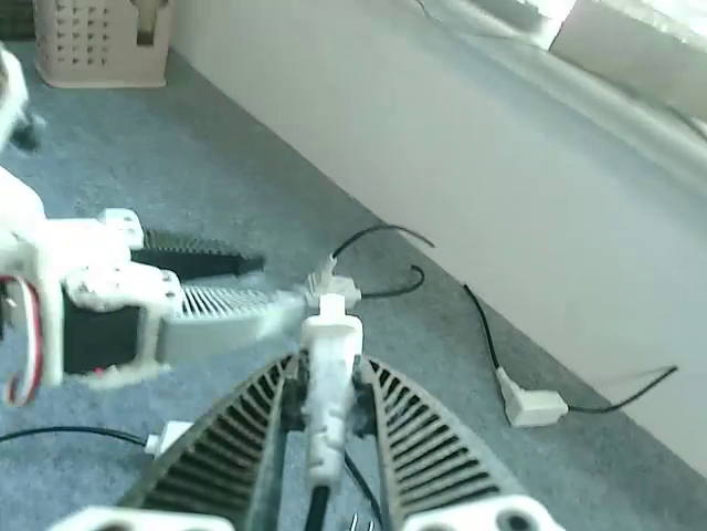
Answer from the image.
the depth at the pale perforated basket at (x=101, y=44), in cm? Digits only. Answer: 56.3
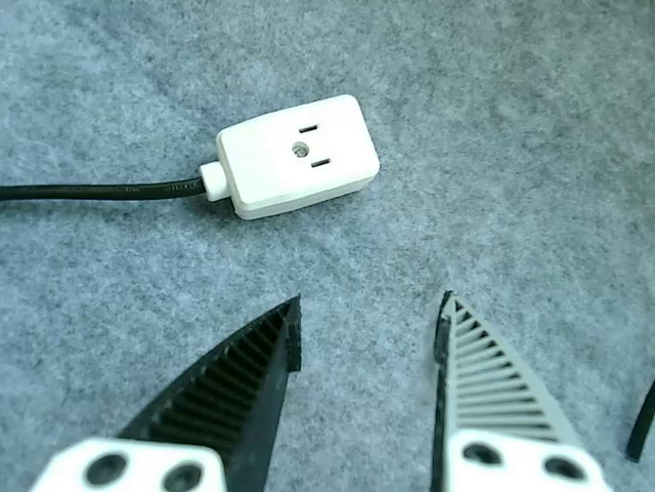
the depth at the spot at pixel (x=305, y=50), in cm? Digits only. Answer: 18.0
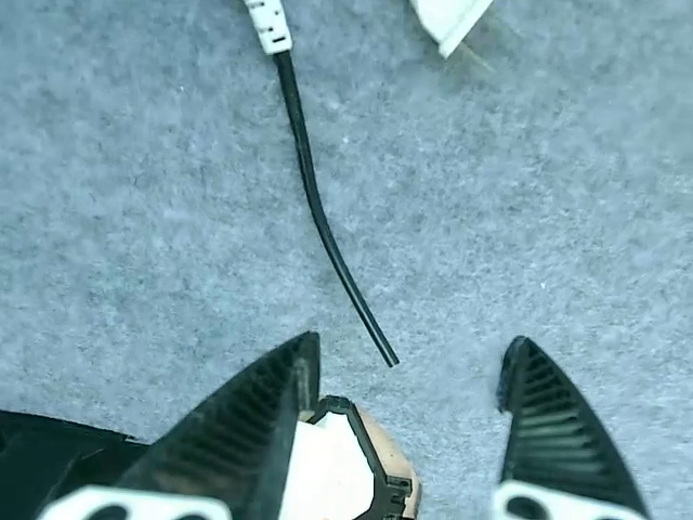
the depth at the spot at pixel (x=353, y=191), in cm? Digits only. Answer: 18.4
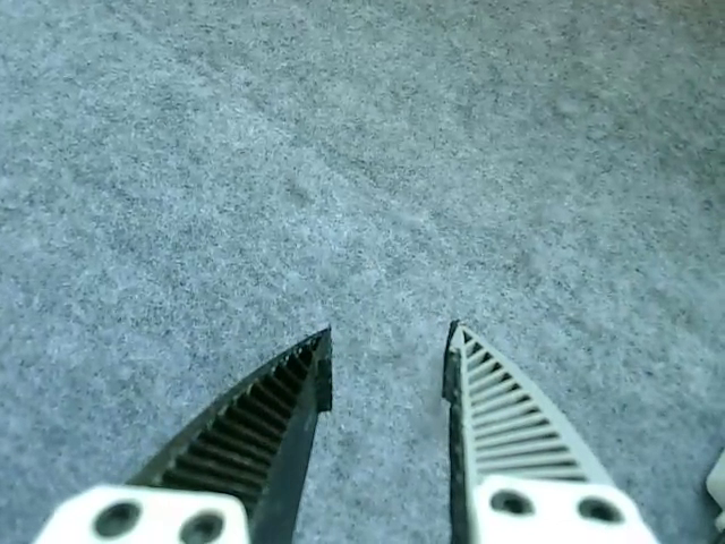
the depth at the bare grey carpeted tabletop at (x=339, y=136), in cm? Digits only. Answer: 20.9
